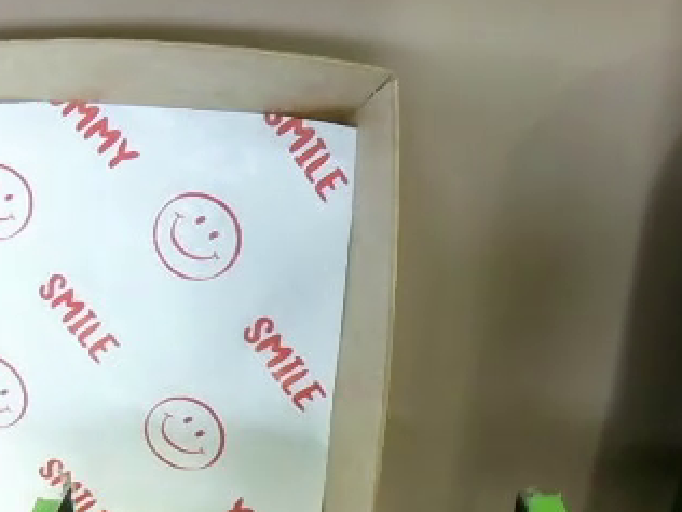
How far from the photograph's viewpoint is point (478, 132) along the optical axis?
0.148 meters

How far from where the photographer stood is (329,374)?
15.7 cm

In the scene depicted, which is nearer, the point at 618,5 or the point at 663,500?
the point at 618,5

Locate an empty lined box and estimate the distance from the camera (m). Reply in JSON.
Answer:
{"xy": [65, 305], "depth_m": 0.156}

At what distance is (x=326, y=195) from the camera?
5.84 inches

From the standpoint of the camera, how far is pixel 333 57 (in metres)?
0.146

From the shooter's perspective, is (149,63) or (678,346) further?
(678,346)

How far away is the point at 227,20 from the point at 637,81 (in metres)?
0.080

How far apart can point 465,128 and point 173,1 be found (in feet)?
0.201

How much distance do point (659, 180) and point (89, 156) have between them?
11.3 centimetres

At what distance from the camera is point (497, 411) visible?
0.524 ft

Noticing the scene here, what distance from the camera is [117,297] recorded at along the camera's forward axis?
0.509 feet

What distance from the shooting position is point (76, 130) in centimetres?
14.7

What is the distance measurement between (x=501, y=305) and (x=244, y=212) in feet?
0.177

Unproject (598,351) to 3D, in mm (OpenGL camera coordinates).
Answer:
(54, -19, -156)

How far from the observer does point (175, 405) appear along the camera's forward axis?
6.33 inches

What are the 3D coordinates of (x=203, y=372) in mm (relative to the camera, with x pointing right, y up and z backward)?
(-28, -24, -158)
